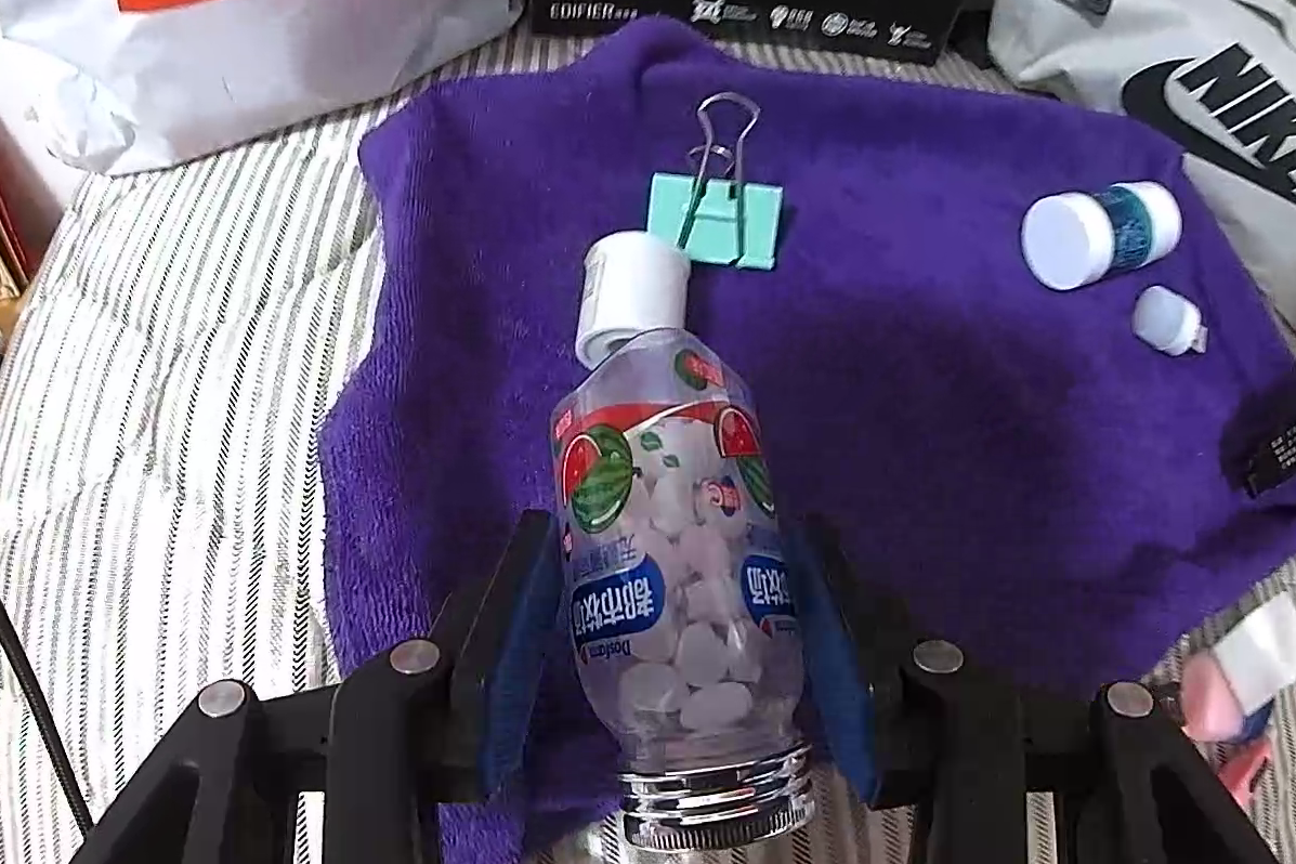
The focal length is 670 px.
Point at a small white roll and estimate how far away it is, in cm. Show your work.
Location: (631, 299)
Edges: (581, 296), (685, 307)
Apparent size = √((685 - 581)² + (307 - 296)²) = 105 px
Actual size ≈ 2.8 cm
Distance from the camera = focal length · actual size / apparent size = 670 · 2.8 / 105 = 17.9 cm
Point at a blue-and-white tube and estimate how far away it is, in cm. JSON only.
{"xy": [1095, 238], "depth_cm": 20.3}
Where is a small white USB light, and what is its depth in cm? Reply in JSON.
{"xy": [1165, 318], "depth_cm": 20.8}
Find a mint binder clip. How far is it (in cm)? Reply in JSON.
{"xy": [717, 223], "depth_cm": 20.7}
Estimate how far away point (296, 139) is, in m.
0.235
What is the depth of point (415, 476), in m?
0.139
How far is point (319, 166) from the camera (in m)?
0.228
